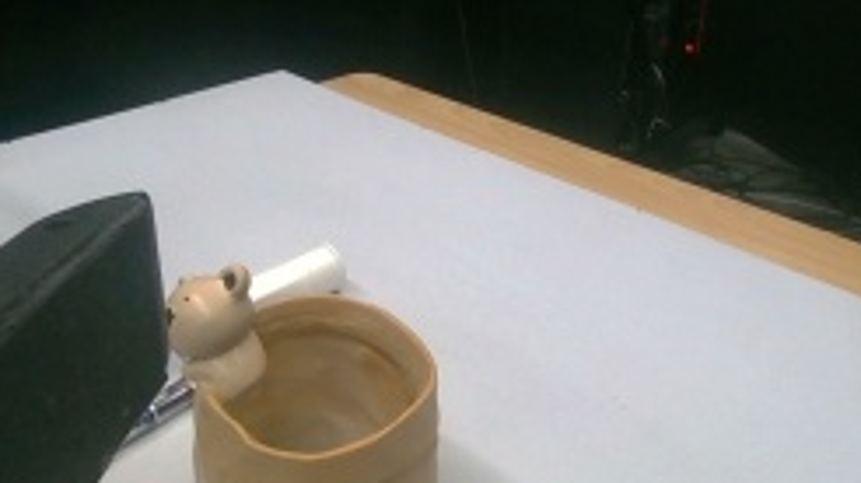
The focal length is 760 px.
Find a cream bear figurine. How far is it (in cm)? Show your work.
Position in the image: (215, 337)
Edges: (204, 278), (225, 395)
Size in the image = √((225 - 204)² + (395 - 278)²) = 119 px
Physical size ≈ 3.5 cm
Depth = focal length · physical size / size in the image = 760 · 3.5 / 119 = 22.4 cm
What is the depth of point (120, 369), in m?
0.078
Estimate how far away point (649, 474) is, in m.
0.293
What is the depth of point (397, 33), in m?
1.560
